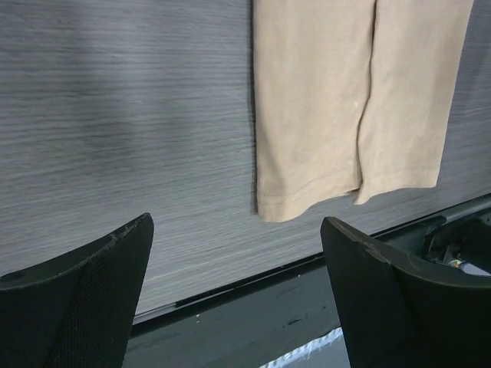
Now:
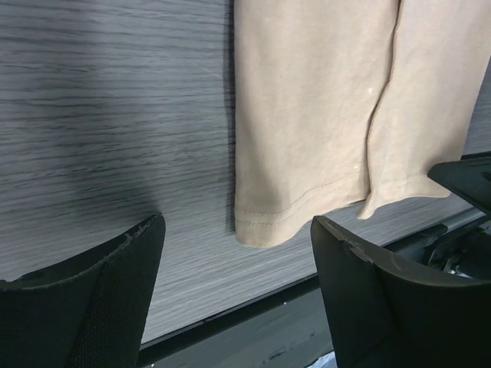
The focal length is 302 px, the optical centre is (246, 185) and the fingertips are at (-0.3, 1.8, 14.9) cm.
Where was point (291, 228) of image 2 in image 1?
[300, 208]
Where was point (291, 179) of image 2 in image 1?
[298, 171]
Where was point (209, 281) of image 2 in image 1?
[239, 251]
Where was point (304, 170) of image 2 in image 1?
[307, 165]
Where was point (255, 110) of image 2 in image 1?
[269, 122]
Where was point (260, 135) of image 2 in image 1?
[272, 139]
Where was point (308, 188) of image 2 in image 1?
[312, 178]
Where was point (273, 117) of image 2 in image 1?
[281, 126]
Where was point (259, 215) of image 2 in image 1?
[274, 197]
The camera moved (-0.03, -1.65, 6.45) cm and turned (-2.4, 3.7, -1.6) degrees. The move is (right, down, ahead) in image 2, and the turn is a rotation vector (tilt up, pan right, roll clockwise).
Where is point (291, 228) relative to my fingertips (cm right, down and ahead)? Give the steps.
Match in image 1: (300, 208)
Lens distortion: small
With the camera's turn undone = (300, 208) rotated by (2.4, -3.7, 1.6) degrees = (279, 196)
Disparity in y = 196 - 228 = -32 px
Pixels from centre = 196 - 185 = 11 px
Depth = (focal length · move down - pixels from centre · move ahead) / disparity = (302 · (-1.65) - 11 · 6.45) / (-32) = (-498.3 - 70.95) / (-32) = -569.25 / (-32) = 17.8 cm
Right of the camera = (x - centre x) · depth / focal length = (291 - 246) · 17.8 / 302 = 2.7 cm
Down from the camera = (y - centre y) · depth / focal length = (228 - 185) · 17.8 / 302 = 2.5 cm
Offset = (right, down, depth) - fingertips = (2.7, 2.5, 17.8) - (-0.3, 1.8, 14.9) = (3.0, 0.7, 2.9) cm
Between the fingers? no
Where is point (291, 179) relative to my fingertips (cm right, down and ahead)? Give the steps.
Match in image 1: (298, 171)
Lens distortion: small
With the camera's turn undone = (298, 171) rotated by (2.4, -3.7, 1.6) degrees = (279, 160)
Disparity in y = 160 - 179 = -19 px
Pixels from centre = 160 - 185 = -25 px
Depth = (focal length · move down - pixels from centre · move ahead) / disparity = (302 · (-1.65) - (-25) · 6.45) / (-19) = (-498.3 - (-161.25)) / (-19) = -337.05 / (-19) = 17.7 cm
Right of the camera = (x - centre x) · depth / focal length = (291 - 246) · 17.7 / 302 = 2.6 cm
Down from the camera = (y - centre y) · depth / focal length = (179 - 185) · 17.7 / 302 = -0.4 cm
Offset = (right, down, depth) - fingertips = (2.6, -0.4, 17.7) - (-0.3, 1.8, 14.9) = (2.9, -2.2, 2.8) cm
Between the fingers? no
